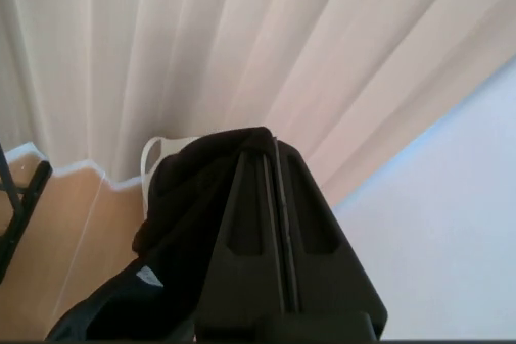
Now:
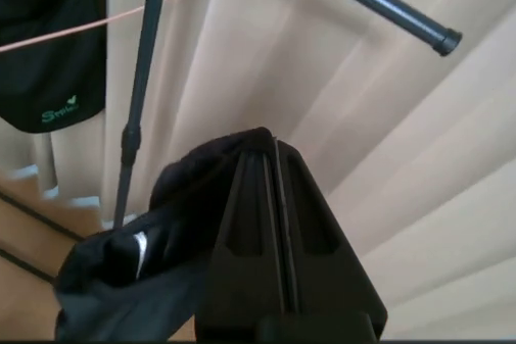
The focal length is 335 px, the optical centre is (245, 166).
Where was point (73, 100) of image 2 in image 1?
out of view
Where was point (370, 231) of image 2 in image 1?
[285, 40]
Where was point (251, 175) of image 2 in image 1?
on the gripper
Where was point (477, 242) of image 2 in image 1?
[393, 6]
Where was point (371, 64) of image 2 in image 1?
out of view
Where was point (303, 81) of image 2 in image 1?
out of view
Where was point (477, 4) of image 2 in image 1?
out of view
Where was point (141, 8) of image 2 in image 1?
out of view
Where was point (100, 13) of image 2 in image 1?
out of view
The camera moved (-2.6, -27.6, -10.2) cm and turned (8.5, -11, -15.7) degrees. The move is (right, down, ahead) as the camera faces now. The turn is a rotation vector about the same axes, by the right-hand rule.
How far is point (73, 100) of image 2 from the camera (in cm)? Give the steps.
In image 1: out of view, so can't triangulate
Depth ~ 78.3 cm
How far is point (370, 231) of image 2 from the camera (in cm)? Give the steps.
In image 1: (285, 40)
Lens distortion: small
Without the rotation = (285, 40) rotated by (-8.5, 11, 15.7) degrees = (376, 113)
Parallax in y = 113 - 231 = -118 px
Pixels from centre = 113 - 166 = -53 px
Depth = (focal length * move down - pixels from centre * move ahead) / parallax = (335 * (-27.6) - (-53) * (-10.2)) / (-118) = (-9246 - 540.6) / (-118) = -9786.6 / (-118) = 82.9 cm
